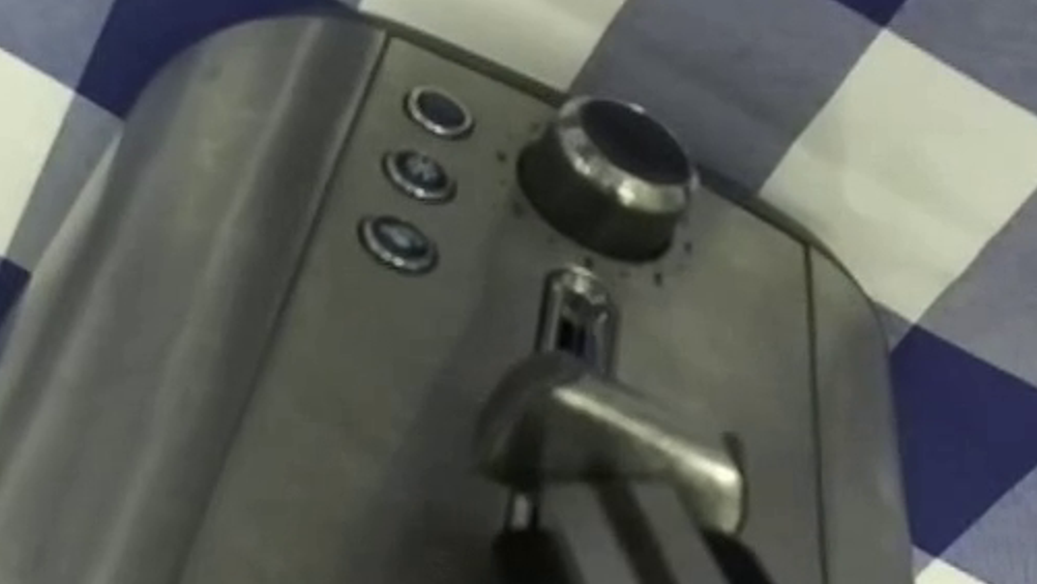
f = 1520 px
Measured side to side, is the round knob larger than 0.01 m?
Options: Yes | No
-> Yes
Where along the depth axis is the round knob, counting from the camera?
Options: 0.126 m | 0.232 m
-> 0.232 m
